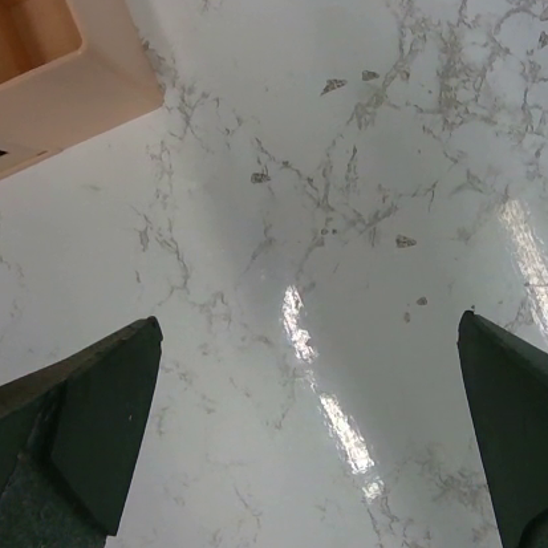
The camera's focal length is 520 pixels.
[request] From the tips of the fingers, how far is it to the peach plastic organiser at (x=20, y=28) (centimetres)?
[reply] 25.2
